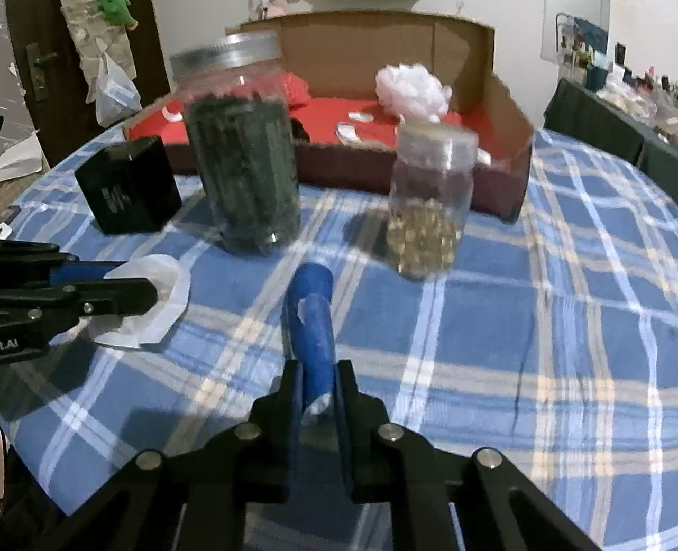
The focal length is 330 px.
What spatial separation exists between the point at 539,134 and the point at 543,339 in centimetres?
35.3

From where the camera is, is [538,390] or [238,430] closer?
[238,430]

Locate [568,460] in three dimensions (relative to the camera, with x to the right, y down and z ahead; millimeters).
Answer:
(104, 79, 98)

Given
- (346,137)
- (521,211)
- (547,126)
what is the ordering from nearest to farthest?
1. (521,211)
2. (346,137)
3. (547,126)

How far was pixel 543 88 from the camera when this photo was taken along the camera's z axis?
93.6 centimetres

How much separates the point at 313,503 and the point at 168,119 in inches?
15.11

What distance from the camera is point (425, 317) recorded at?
0.159 meters

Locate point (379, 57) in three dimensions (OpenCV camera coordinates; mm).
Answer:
(60, -296, 366)

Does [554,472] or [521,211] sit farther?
[521,211]

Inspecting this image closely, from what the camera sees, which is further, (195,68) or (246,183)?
(246,183)

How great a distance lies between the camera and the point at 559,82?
881 millimetres

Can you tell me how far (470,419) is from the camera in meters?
0.120

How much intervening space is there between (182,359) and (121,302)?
1.66 inches

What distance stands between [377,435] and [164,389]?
4.26 inches

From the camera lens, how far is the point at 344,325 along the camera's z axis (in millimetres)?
158

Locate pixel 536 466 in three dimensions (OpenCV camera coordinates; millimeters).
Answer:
(85, 78, 100)

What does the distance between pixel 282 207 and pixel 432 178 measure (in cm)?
8.6

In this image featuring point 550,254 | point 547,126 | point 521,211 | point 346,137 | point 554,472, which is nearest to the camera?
point 554,472

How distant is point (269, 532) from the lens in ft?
0.293

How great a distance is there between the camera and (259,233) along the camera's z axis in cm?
18.5

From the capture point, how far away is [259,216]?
177mm

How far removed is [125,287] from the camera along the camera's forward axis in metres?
0.134

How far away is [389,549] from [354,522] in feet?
0.058
